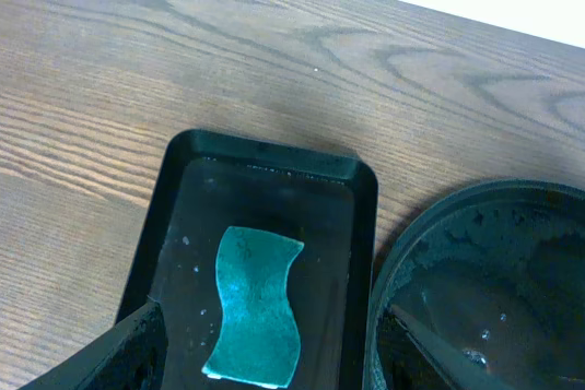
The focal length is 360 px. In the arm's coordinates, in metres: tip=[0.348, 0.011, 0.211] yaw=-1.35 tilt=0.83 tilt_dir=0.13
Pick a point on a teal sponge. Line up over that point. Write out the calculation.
Teal sponge: pixel (254, 306)
Going straight down, the gripper lands at: (247, 330)
Error right in the picture ≈ 0.005 m
Error up in the picture ≈ 0.017 m
Picture right, in the arm's axes = (cos(yaw), sin(yaw)) = (cos(-1.35), sin(-1.35)) = (0.219, -0.976)
Picture up, in the arm's axes = (-sin(yaw), cos(yaw)) = (0.976, 0.219)
Move = error right × picture right + error up × picture up = 0.005 × (0.219, -0.976) + 0.017 × (0.976, 0.219) = (0.018, -0.001) m
Goal = tip + move = (0.348, 0.011) + (0.018, -0.001) = (0.366, 0.010) m
Length of the move = √(0.018² + (-0.001)²) = 0.018 m
Lined up to begin with (within 0.02 m)? 0.018 < 0.02, so yes
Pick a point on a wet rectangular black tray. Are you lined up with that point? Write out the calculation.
Wet rectangular black tray: pixel (177, 208)
Going straight down, the gripper lands at: (247, 330)
Error right in the picture ≈ -0.066 m
Error up in the picture ≈ 0.106 m
Picture right, in the arm's axes = (cos(yaw), sin(yaw)) = (cos(-1.35), sin(-1.35)) = (0.219, -0.976)
Picture up, in the arm's axes = (-sin(yaw), cos(yaw)) = (0.976, 0.219)
Move = error right × picture right + error up × picture up = -0.066 × (0.219, -0.976) + 0.106 × (0.976, 0.219) = (0.089, 0.088) m
Goal = tip + move = (0.348, 0.011) + (0.089, 0.088) = (0.437, 0.099) m
Length of the move = √(0.089² + 0.088²) = 0.125 m
Lined up (within 0.02 m)? 0.125 ≥ 0.02, so no
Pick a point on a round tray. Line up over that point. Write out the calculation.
Round tray: pixel (434, 234)
Going straight down, the gripper lands at: (247, 330)
Error right in the picture ≈ 0.175 m
Error up in the picture ≈ 0.087 m
Picture right, in the arm's axes = (cos(yaw), sin(yaw)) = (cos(-1.35), sin(-1.35)) = (0.219, -0.976)
Picture up, in the arm's axes = (-sin(yaw), cos(yaw)) = (0.976, 0.219)
Move = error right × picture right + error up × picture up = 0.175 × (0.219, -0.976) + 0.087 × (0.976, 0.219) = (0.123, -0.152) m
Goal = tip + move = (0.348, 0.011) + (0.123, -0.152) = (0.471, -0.141) m
Length of the move = √(0.123² + (-0.152)²) = 0.196 m
Lined up to begin with (within 0.02 m)? 0.196 ≥ 0.02, so no
